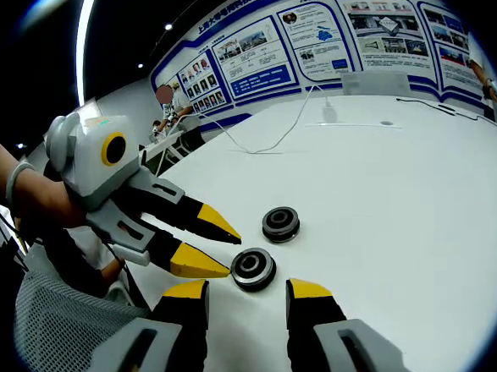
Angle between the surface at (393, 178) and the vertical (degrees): 90°
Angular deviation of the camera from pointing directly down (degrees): 61°
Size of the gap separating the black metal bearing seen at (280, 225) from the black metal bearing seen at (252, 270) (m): 0.023 metres
